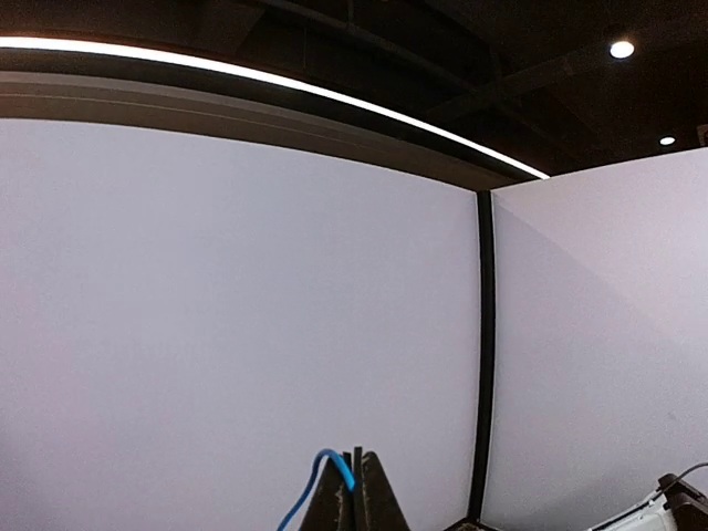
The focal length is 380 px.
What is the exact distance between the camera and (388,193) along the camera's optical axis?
0.80 meters

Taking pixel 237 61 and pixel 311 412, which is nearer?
pixel 311 412

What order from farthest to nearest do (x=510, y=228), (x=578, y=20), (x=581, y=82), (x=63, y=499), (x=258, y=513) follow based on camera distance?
(x=581, y=82)
(x=578, y=20)
(x=510, y=228)
(x=258, y=513)
(x=63, y=499)

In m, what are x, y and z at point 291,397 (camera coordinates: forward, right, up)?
(0.647, -0.095, -0.233)

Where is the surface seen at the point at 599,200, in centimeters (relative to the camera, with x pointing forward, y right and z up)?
(71.5, 57.3, 14.9)

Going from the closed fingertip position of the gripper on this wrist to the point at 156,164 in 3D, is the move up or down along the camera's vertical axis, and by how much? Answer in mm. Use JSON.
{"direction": "up", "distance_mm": 215}

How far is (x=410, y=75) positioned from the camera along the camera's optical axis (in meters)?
2.82

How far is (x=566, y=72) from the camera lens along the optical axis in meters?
2.06

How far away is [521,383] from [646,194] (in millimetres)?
553

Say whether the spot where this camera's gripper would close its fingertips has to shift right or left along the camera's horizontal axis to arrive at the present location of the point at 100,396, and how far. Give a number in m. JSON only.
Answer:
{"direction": "left", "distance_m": 0.367}

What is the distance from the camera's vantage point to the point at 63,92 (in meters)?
1.73

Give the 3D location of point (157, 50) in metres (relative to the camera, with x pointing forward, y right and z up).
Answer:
(1.596, -0.979, 1.133)

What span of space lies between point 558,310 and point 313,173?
0.64m

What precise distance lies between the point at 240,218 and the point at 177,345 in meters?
0.23

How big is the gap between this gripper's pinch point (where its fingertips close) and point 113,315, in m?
0.52

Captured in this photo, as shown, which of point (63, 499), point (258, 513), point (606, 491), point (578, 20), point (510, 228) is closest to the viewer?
point (63, 499)

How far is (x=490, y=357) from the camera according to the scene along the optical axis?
0.95 metres

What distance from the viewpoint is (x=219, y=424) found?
56.8 cm

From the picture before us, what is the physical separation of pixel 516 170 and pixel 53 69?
14.331 feet

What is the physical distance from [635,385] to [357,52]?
2.70 m

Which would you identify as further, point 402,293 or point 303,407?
point 402,293

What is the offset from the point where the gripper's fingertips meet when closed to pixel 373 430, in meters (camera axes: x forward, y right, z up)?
(0.654, 0.057, -0.289)

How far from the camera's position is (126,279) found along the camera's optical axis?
19.67 inches

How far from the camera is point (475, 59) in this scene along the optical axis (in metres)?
2.50

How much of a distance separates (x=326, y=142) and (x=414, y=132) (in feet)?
2.86

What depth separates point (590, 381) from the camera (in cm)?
71.9

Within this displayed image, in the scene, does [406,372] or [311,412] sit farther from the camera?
[406,372]
